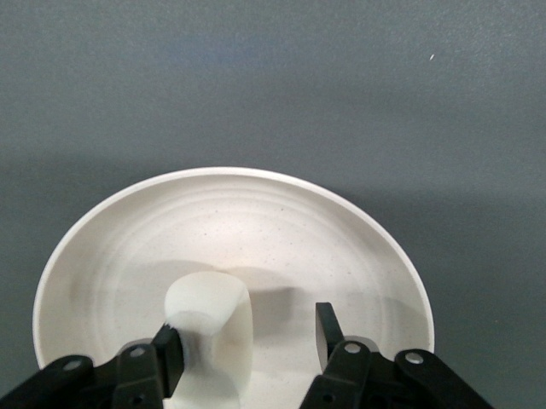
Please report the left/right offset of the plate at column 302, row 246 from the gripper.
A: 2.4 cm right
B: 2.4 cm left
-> A: 2.4 cm right
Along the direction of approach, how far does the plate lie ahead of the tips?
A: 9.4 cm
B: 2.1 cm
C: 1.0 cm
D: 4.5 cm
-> C: 1.0 cm
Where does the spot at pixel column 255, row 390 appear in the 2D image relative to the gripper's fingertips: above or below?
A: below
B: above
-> A: below
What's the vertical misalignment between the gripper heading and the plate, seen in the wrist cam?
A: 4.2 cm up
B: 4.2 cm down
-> A: 4.2 cm up
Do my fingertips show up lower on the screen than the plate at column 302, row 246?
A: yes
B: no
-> A: yes
